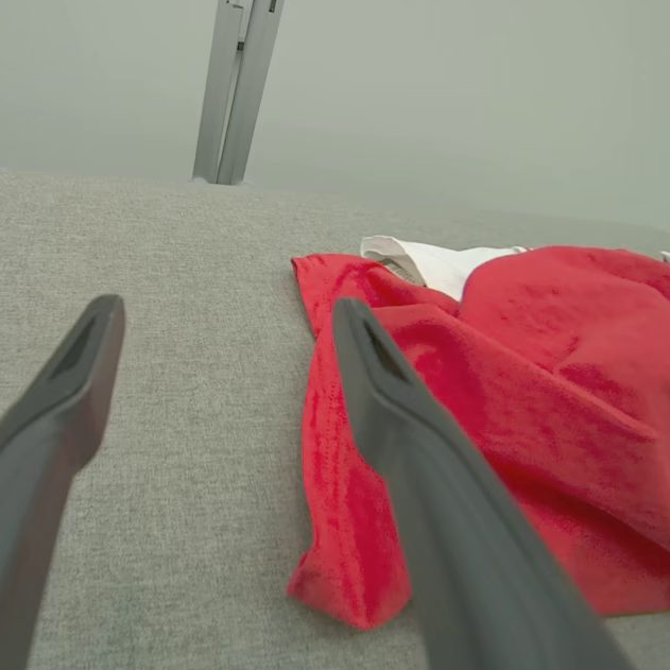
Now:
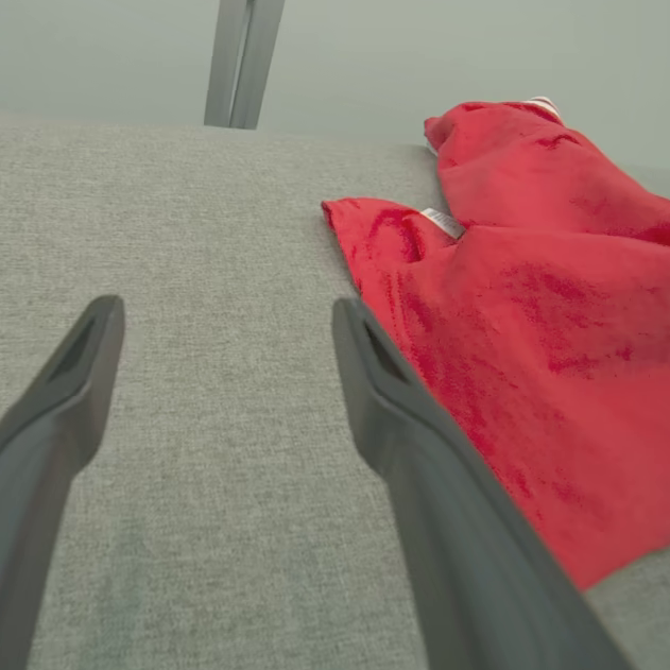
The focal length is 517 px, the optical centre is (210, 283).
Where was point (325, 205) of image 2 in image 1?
[294, 261]
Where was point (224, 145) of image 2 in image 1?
[205, 202]
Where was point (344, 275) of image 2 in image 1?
[306, 327]
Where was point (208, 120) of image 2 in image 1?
[197, 171]
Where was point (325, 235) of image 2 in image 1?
[292, 289]
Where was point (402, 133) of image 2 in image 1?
[382, 185]
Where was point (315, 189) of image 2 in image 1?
[287, 245]
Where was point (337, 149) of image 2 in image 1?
[310, 206]
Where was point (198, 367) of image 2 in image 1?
[167, 411]
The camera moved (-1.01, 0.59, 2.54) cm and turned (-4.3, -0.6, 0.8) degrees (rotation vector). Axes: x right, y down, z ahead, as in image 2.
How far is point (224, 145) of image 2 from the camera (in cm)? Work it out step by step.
In image 1: (205, 202)
Lens distortion: small
Without the rotation = (205, 202) rotated by (4.3, 0.6, -0.8) degrees = (209, 162)
Parallax in y = 162 - 145 = 17 px
Pixels from centre = 162 - 283 = -121 px
Depth = (focal length × move down - pixels from centre × move ahead) / parallax = (517 × 0.59 - (-121) × 2.54) / 17 = (305.03 - (-307.34)) / 17 = 612.37 / 17 = 36.0 cm
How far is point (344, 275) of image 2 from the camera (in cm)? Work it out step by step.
In image 1: (306, 327)
Lens distortion: small
Without the rotation = (306, 327) rotated by (4.3, 0.6, -0.8) degrees = (312, 287)
Parallax in x = 312 - 344 = -32 px
Pixels from centre = 312 - 210 = 102 px
Depth = (focal length × move right - pixels from centre × move ahead) / parallax = (517 × (-1.01) - 102 × 2.54) / (-32) = (-522.17 - 259.08) / (-32) = -781.25 / (-32) = 24.4 cm
